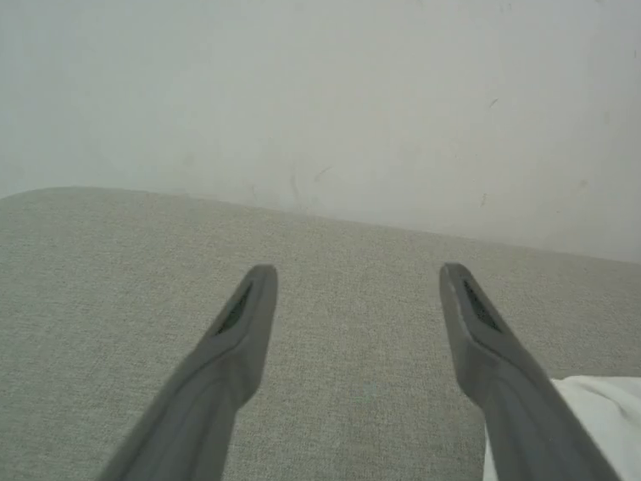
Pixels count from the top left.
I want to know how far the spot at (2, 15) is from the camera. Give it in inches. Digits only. 19.9
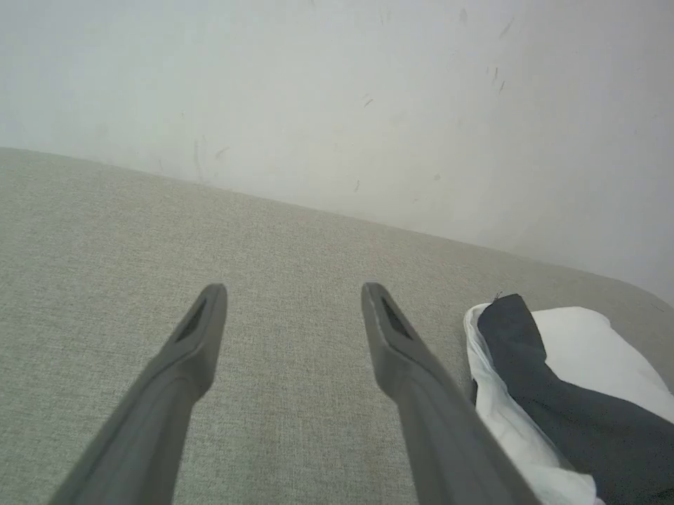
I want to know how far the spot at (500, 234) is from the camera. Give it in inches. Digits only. 27.0
